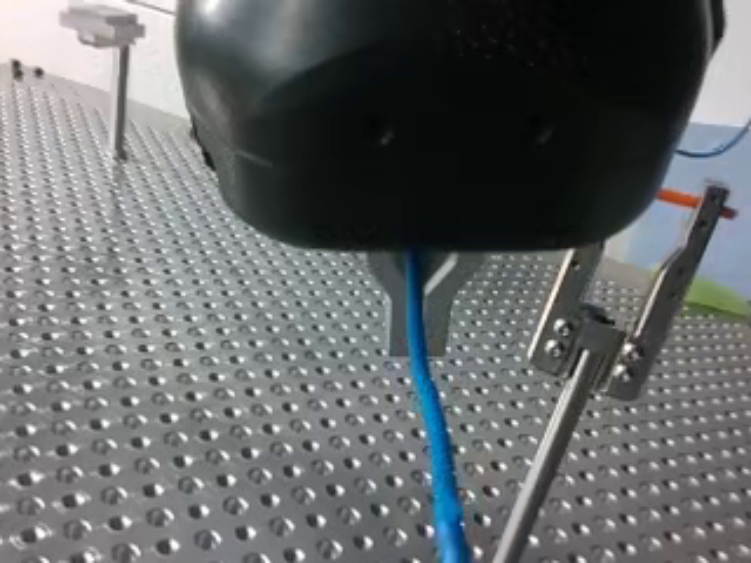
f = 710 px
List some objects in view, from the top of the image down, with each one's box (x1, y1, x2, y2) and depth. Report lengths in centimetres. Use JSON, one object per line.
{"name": "metal post", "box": [108, 45, 129, 160], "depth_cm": 55.8}
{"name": "metal bracket stand", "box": [493, 183, 728, 563], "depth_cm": 20.2}
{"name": "metal post", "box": [493, 350, 601, 563], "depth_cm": 21.4}

